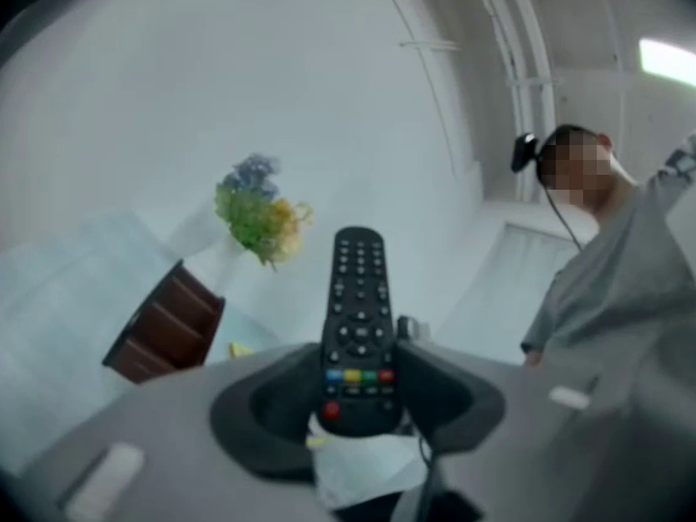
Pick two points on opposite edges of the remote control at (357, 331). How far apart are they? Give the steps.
Actual size ≈ 4.1 cm
Opposite edges: (323, 331), (395, 333)
Size in pixels = √((395 − 323)² + (333 − 331)²) = 72 px
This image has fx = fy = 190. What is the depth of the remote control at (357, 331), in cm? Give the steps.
Depth = focal length × actual size / size in pixels = 190 × 4.1 / 72 = 10.8 cm
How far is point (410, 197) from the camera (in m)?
0.929
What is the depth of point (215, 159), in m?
0.419
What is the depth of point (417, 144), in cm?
87.0
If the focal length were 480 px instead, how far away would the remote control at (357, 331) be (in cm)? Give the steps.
Depth = focal length × actual size / size in pixels = 480 × 4.1 / 72 = 27.3 cm
